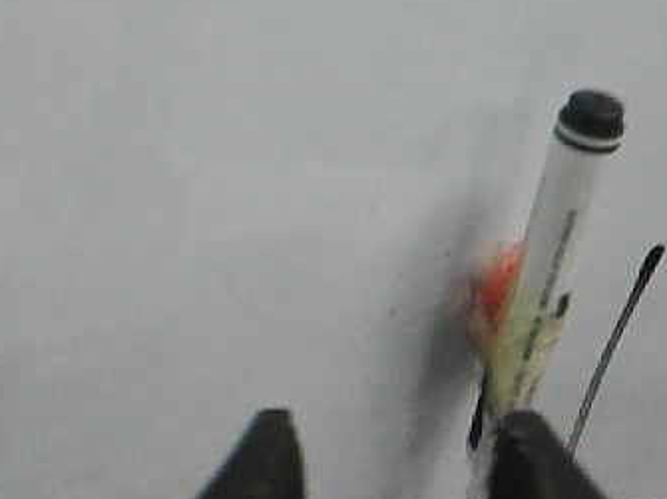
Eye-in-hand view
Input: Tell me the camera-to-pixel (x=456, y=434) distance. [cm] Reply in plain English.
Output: From the viewpoint of this photo, pixel (x=456, y=434) is 30.0 centimetres away.
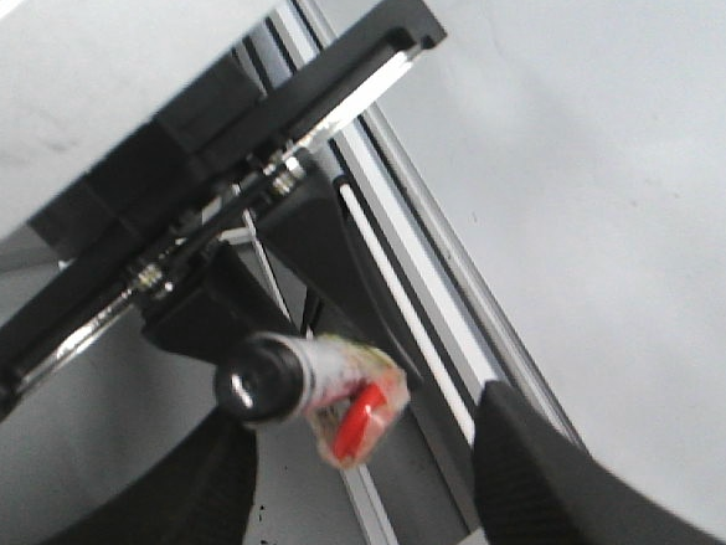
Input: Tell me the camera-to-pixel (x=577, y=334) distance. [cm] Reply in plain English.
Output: From the viewpoint of this photo, pixel (x=577, y=334) is 29.7 centimetres away.
